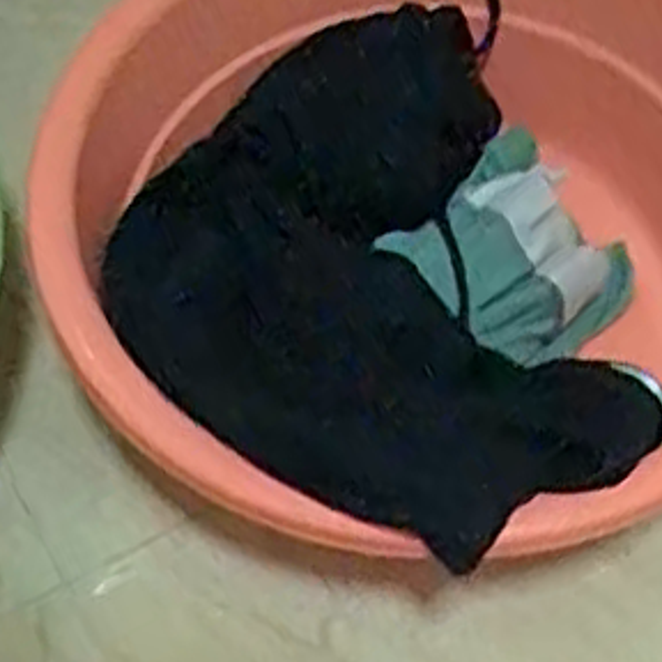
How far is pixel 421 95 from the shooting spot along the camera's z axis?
664mm

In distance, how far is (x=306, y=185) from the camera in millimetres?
627

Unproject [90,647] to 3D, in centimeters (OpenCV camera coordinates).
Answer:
(-10.5, 13.9, 58.7)

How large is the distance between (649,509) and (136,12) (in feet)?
1.051

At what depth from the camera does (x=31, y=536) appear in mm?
621

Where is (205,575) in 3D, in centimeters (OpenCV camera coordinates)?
(-5.6, 11.0, 59.7)

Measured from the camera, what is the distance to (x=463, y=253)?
1.993 ft

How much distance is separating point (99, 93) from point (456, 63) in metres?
0.184

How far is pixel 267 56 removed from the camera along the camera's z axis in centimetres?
65.5

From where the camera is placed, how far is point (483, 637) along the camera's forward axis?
581 mm

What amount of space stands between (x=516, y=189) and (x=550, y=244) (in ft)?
0.108

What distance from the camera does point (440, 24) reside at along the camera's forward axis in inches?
26.38

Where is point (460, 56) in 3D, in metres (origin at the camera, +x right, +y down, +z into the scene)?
(0.067, -0.140, 0.680)

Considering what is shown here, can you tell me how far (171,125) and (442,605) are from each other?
0.847ft

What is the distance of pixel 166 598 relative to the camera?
59.5cm

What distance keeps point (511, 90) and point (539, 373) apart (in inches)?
6.75

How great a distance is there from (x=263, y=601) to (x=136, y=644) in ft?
0.190

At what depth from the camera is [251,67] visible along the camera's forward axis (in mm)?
654
